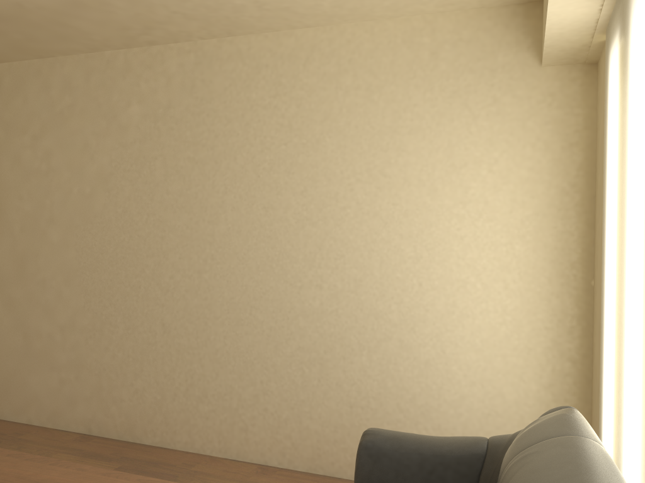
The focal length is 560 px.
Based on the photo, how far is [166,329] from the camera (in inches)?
162

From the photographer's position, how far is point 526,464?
1485 millimetres

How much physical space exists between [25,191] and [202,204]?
5.58ft

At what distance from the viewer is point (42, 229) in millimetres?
4550

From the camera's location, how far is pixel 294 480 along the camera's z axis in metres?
3.53

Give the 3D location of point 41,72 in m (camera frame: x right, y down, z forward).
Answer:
(-2.34, -1.41, 4.64)

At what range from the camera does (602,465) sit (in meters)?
1.33

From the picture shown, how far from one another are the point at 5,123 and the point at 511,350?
14.4ft

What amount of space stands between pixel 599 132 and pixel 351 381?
2.09 meters

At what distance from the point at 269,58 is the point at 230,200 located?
1043mm

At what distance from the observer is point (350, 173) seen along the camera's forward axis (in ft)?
12.1

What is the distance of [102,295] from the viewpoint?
4312 mm

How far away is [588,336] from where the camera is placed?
10.4ft

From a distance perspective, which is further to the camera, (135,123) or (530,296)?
(135,123)

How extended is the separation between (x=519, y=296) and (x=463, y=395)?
0.69 metres

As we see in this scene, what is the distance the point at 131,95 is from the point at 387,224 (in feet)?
7.44

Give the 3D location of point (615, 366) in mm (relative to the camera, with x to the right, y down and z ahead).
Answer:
(1189, 507, 2266)

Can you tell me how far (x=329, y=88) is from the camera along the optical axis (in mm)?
3772

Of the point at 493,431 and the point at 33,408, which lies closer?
the point at 493,431

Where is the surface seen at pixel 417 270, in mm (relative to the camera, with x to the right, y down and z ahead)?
(596, 184, 3509)

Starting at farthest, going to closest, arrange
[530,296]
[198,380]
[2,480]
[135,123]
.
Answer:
[135,123], [198,380], [530,296], [2,480]

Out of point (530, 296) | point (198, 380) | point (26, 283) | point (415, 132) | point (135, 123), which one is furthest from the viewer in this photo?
point (26, 283)

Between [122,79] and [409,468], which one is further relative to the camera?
[122,79]
